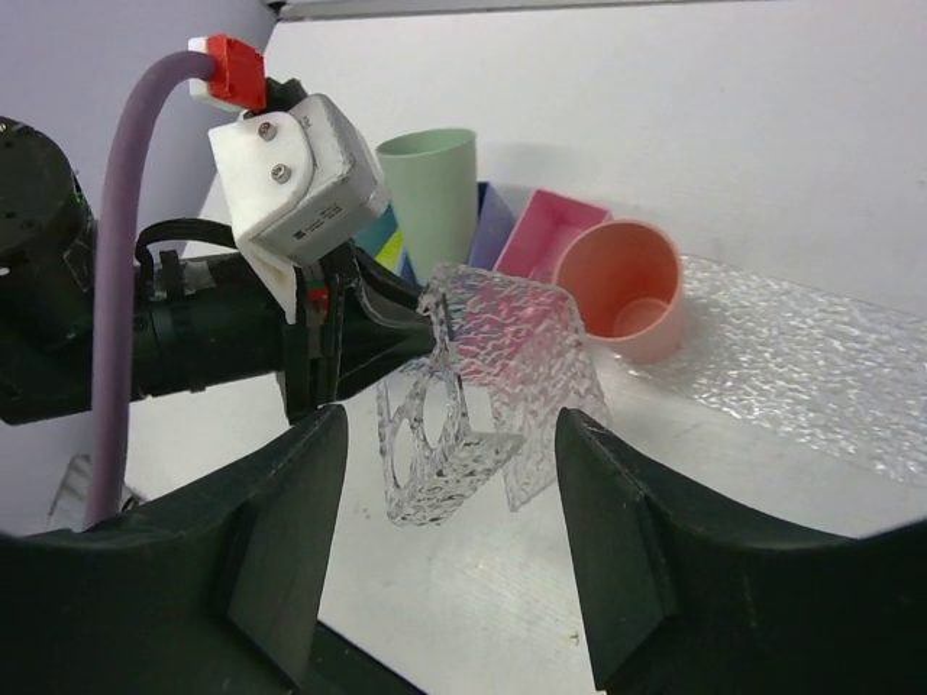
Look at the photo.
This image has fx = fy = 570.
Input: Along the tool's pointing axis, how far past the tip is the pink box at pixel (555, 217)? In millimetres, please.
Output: 355
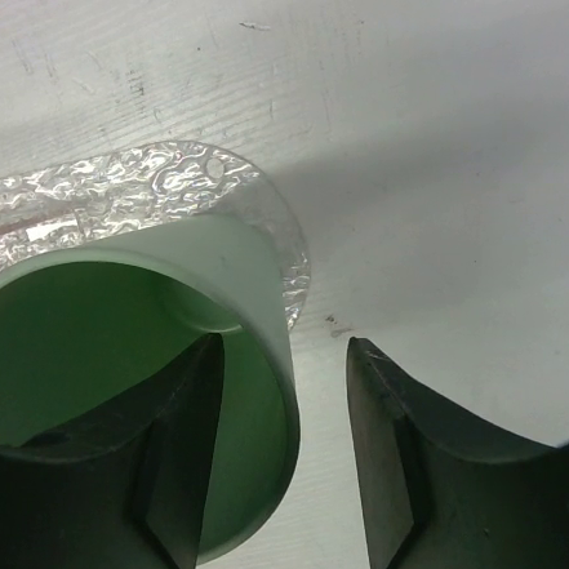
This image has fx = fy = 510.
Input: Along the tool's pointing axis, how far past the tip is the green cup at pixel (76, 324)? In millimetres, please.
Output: 16
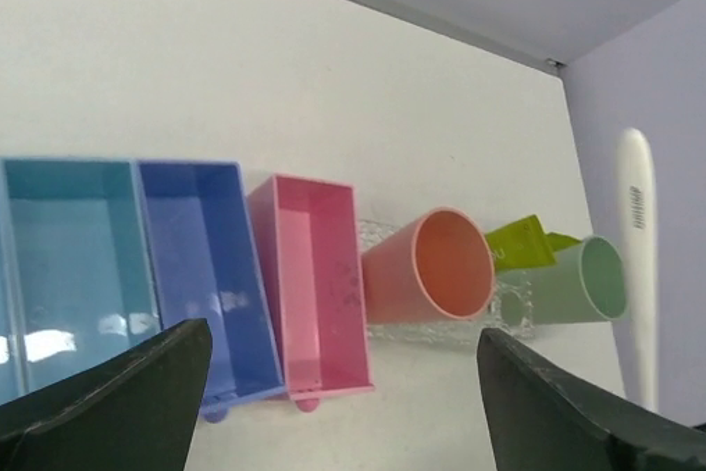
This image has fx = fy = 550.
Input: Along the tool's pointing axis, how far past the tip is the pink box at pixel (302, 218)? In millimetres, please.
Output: 269
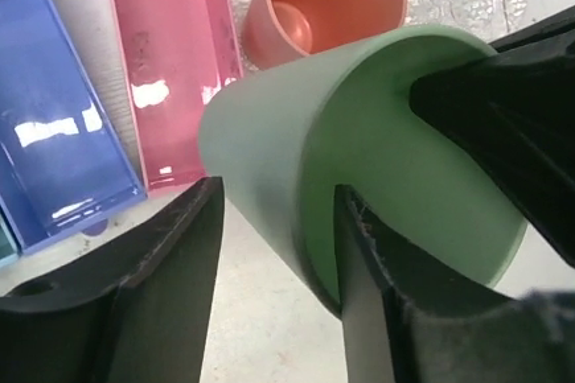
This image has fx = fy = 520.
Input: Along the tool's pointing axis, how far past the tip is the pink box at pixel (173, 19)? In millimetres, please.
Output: 232
